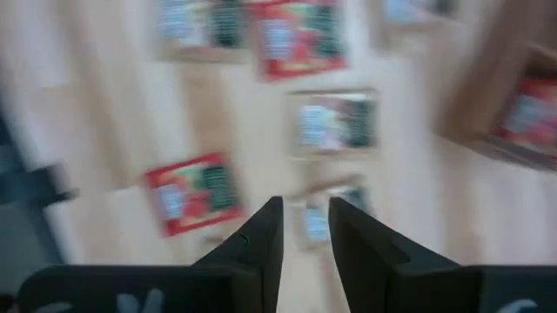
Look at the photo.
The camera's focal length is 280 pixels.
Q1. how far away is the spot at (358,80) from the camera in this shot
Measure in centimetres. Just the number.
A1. 25.5

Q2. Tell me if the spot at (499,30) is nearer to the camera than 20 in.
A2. yes

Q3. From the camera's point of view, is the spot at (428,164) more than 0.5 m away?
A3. no

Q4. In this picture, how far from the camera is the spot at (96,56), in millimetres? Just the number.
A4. 240

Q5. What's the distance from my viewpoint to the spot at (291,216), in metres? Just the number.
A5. 0.272

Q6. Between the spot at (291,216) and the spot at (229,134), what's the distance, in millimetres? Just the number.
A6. 97

